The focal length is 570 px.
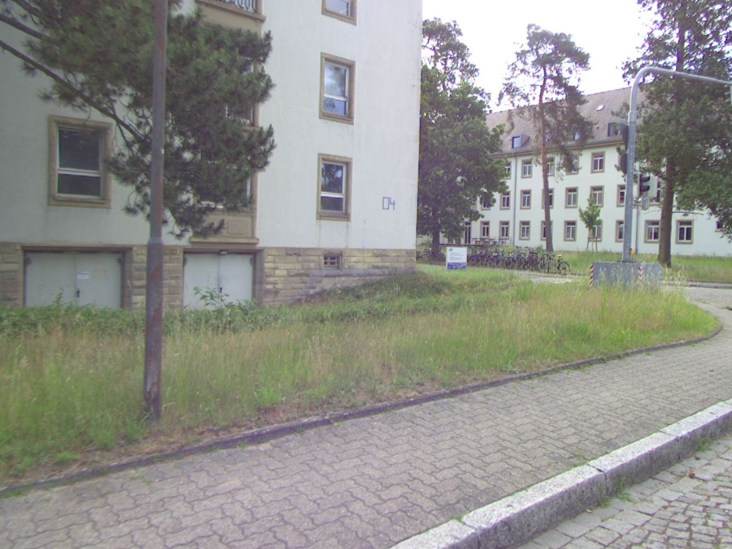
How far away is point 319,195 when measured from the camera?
20002mm

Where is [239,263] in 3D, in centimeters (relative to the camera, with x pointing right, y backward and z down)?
(-415, -1869, -34)

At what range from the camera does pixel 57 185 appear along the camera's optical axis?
706 inches

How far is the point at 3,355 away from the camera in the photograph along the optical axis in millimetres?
5364

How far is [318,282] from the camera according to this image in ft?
66.6

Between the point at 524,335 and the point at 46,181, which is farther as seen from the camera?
the point at 46,181

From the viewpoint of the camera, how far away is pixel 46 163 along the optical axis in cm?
1468

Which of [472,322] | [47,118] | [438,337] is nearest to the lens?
[438,337]

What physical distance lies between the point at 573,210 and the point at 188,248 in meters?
52.4

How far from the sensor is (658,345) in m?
7.71

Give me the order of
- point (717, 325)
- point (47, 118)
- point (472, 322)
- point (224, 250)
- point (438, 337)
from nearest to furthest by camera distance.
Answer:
1. point (438, 337)
2. point (472, 322)
3. point (717, 325)
4. point (47, 118)
5. point (224, 250)

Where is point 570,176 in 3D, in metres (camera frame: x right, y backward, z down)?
(22.31, -61.46, -10.23)

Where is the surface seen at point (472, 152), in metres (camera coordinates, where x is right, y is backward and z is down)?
(6.72, -35.65, -7.46)

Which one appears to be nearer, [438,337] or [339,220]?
[438,337]

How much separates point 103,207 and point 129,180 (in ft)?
25.5

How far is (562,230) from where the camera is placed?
2458 inches

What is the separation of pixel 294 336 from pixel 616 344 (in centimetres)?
409

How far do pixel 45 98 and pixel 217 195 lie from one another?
3.24m

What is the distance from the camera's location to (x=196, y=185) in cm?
953

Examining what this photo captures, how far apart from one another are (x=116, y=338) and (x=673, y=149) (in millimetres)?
28149

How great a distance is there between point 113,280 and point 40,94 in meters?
10.0

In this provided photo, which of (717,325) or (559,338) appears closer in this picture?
(559,338)

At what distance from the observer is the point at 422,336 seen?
268 inches
